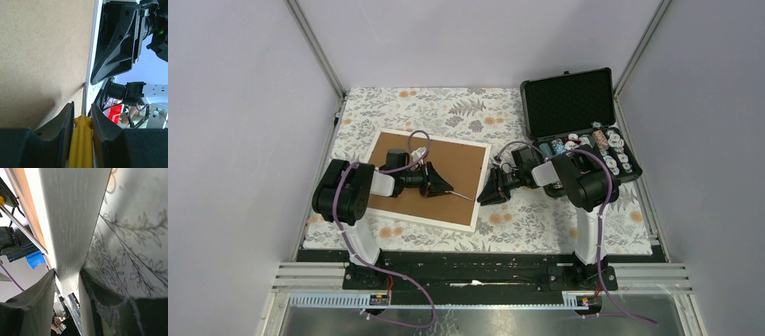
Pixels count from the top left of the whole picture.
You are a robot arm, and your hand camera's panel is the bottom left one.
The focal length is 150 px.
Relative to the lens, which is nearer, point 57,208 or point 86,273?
point 57,208

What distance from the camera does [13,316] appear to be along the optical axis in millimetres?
43

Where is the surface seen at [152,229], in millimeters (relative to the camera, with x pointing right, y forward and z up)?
(20, 48, 7)

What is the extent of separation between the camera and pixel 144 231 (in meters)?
0.05

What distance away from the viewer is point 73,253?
0.11m

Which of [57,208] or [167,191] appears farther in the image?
[57,208]

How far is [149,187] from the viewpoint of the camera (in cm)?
4.2

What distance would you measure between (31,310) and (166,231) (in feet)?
0.17

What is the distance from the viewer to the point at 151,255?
0.05 m

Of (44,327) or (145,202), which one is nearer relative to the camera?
(145,202)

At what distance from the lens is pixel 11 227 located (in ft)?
1.54

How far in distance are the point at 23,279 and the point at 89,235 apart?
7.347 feet

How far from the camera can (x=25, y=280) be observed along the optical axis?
83.84 inches

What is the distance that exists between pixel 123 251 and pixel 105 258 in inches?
0.87

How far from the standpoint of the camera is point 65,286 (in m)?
0.16

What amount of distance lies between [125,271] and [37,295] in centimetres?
4.7

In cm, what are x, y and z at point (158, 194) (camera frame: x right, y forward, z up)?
(1.9, 4.1, 1.5)
